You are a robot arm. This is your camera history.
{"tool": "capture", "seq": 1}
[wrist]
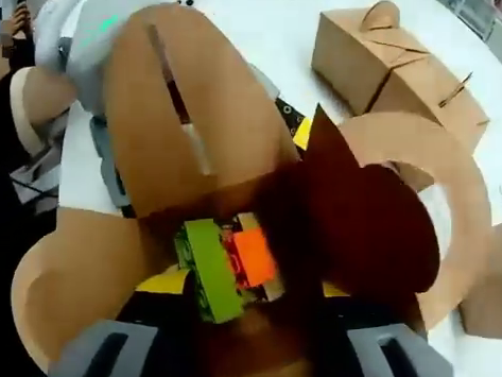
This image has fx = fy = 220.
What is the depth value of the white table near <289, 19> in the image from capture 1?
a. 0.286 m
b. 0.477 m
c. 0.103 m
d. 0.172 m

a. 0.286 m

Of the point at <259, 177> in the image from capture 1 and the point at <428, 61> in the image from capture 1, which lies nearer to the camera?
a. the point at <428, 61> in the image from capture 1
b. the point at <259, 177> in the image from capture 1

b. the point at <259, 177> in the image from capture 1

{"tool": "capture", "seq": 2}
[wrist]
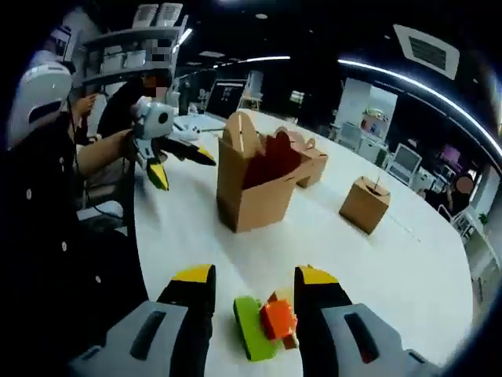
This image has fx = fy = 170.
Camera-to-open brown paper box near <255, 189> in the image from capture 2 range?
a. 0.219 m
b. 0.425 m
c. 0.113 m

a. 0.219 m

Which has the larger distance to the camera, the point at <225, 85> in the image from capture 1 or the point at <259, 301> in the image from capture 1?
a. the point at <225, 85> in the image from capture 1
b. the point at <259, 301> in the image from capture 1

b. the point at <259, 301> in the image from capture 1

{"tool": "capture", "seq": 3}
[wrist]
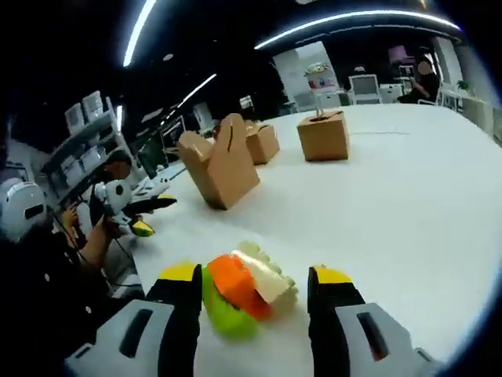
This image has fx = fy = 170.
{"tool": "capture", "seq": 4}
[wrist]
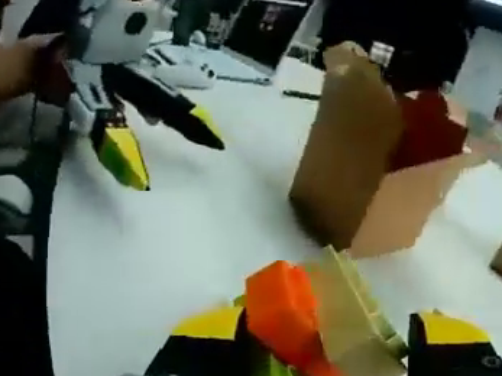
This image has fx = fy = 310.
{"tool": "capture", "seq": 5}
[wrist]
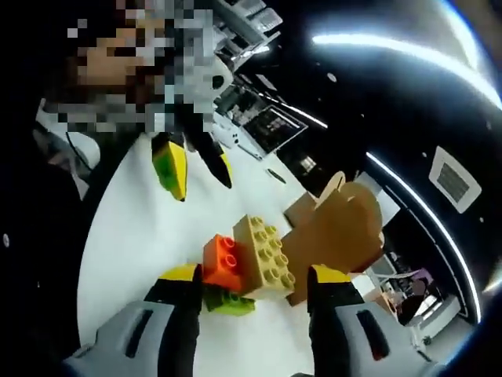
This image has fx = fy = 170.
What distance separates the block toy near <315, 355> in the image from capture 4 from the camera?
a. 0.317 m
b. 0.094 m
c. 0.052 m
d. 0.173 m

b. 0.094 m

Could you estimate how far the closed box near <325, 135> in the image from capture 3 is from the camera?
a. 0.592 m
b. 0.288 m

b. 0.288 m

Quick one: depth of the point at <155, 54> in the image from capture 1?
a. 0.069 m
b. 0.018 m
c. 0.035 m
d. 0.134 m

a. 0.069 m

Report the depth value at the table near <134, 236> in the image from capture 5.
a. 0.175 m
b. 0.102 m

b. 0.102 m

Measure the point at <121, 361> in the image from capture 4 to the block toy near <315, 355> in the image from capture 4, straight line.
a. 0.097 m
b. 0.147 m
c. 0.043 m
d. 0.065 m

a. 0.097 m

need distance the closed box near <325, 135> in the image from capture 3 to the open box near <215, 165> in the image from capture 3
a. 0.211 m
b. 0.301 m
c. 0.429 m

a. 0.211 m

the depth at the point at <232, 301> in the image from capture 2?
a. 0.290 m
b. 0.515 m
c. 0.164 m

c. 0.164 m

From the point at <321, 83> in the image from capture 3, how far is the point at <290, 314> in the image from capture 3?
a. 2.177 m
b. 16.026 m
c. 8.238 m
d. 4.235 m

d. 4.235 m

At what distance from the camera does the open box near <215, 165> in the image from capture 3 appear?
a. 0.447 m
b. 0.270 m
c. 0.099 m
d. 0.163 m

b. 0.270 m

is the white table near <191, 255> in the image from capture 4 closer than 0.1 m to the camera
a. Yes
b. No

b. No

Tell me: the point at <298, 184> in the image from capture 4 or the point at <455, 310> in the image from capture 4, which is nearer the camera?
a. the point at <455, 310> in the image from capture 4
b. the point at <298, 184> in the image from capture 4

a. the point at <455, 310> in the image from capture 4

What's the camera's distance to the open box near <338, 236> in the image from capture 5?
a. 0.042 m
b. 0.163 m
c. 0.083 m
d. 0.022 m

b. 0.163 m

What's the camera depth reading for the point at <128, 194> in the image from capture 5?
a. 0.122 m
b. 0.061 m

a. 0.122 m

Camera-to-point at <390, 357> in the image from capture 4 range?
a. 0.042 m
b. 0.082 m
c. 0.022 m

b. 0.082 m

